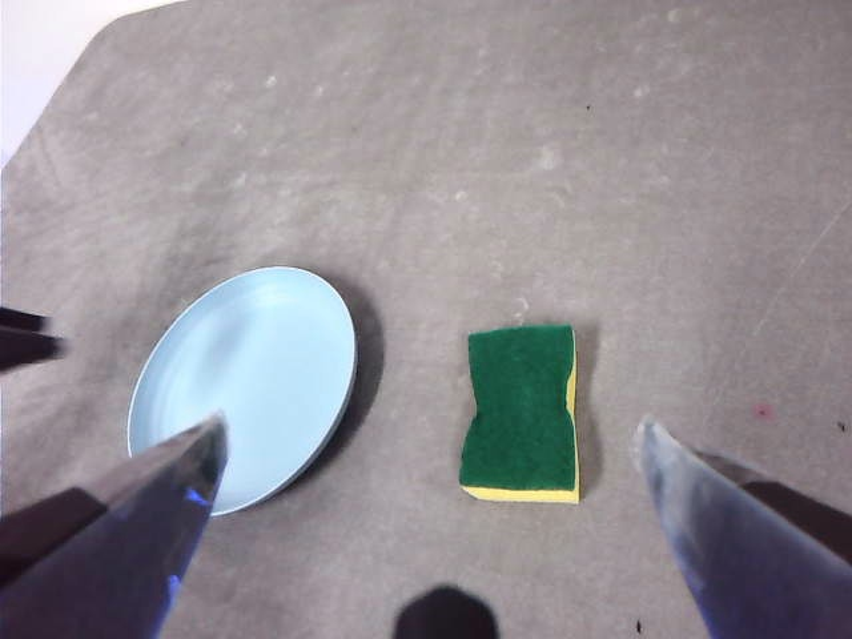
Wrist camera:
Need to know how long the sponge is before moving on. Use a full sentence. Physically, the sponge is about 103 mm in length.
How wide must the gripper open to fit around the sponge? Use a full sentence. The true width of the sponge is 60 mm.
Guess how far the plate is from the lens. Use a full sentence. Seen from the camera, the plate lies at a depth of 466 mm.
